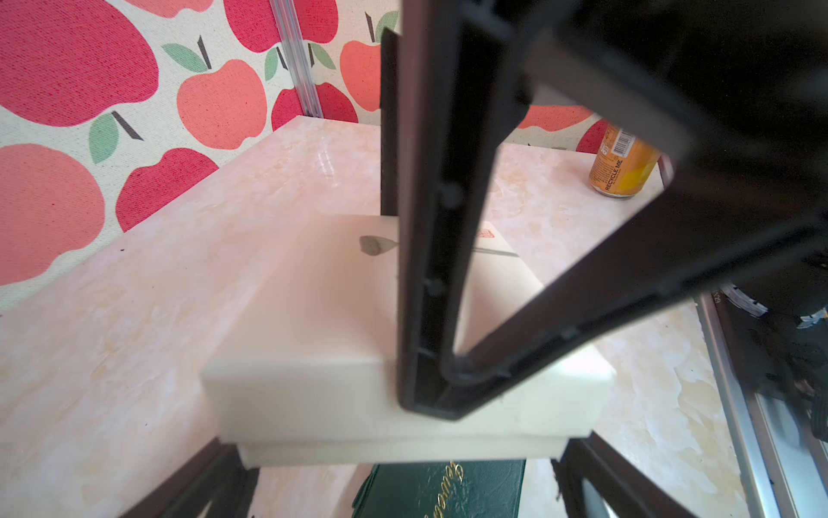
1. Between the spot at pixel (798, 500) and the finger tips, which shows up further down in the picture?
In the picture, the spot at pixel (798, 500) appears further down.
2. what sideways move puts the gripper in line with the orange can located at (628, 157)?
Something like 26.8 cm right.
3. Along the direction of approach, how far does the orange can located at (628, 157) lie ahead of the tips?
Roughly 30.2 cm.
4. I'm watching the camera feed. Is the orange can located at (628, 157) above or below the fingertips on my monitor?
The orange can located at (628, 157) appears above the fingertips in the photo.
